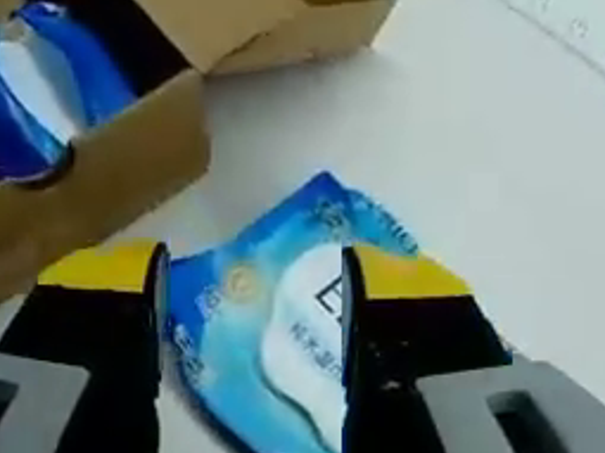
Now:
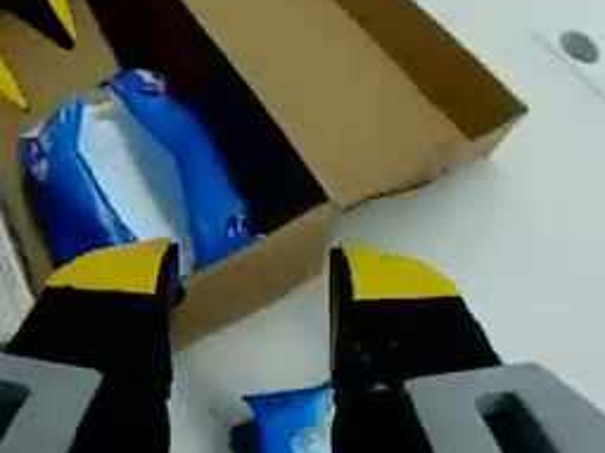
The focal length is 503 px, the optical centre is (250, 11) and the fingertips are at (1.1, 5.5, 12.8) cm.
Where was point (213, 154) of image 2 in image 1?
[107, 58]
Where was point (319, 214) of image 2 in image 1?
[183, 79]
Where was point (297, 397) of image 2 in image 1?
[198, 256]
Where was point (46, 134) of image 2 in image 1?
out of view
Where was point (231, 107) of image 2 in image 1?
[119, 19]
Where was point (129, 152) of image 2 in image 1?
[37, 66]
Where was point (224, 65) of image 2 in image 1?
out of view
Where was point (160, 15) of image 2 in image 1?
out of view
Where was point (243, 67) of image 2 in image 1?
out of view
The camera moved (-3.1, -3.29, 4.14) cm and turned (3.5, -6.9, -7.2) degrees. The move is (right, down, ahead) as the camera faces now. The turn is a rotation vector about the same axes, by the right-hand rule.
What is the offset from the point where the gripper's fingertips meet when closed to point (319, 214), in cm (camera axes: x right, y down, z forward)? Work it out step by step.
Match in image 1: (183, 79)
Lens distortion: too large to triangulate
Estimated depth ≈ 16.4 cm
Right of the camera ≈ 2.4 cm
Down from the camera ≈ 7.1 cm
Offset = (right, down, depth) − fingertips = (2.4, 7.1, 16.4) − (1.1, 5.5, 12.8) = (1.3, 1.6, 3.6) cm
Would closing now pinch that exact spot? no
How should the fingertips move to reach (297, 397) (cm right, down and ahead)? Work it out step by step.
Match in image 1: (198, 256)
Lens distortion: too large to triangulate
Estimated depth ≈ 14.7 cm
Right of the camera ≈ 1.8 cm
Down from the camera ≈ 14.4 cm
Offset = (right, down, depth) − fingertips = (1.8, 14.4, 14.7) − (1.1, 5.5, 12.8) = (0.7, 8.9, 1.9) cm
Would closing now pinch that exact spot? no
